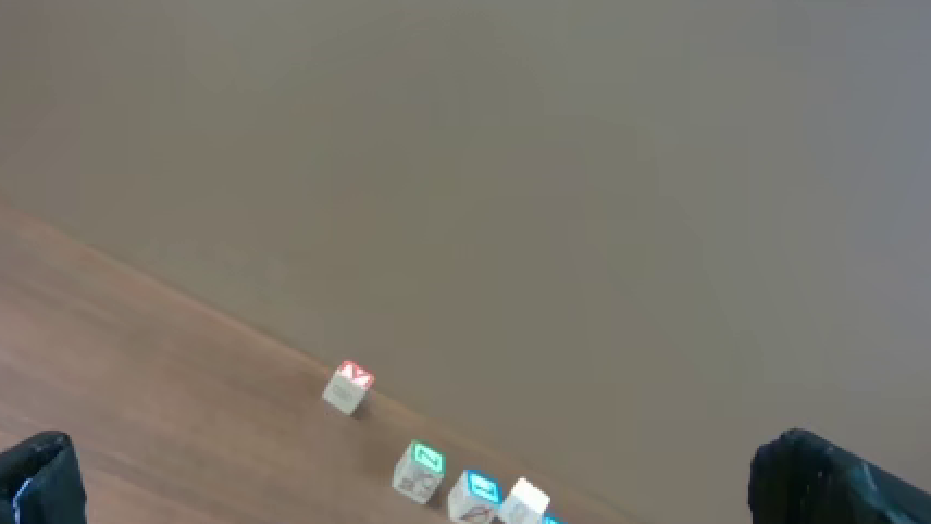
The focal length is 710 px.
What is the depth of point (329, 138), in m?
0.61
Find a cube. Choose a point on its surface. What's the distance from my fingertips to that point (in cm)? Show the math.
Where the fingertips would meet: pixel (424, 469), depth ≈ 9.5 cm
Cube: pixel (420, 468), depth ≈ 54.4 cm
Ahead = object depth − fingertip depth = 54.4 − 9.5 = 44.9 cm
Right of the fingertips ≈ -0.7 cm
Down from the fingertips ≈ 15.8 cm
Distance = √(ahead² + right² + down²) = √(44.9² + (-0.7)² + 15.8²) = 47.6 cm
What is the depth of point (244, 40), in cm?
59.4
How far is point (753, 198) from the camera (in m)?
0.63
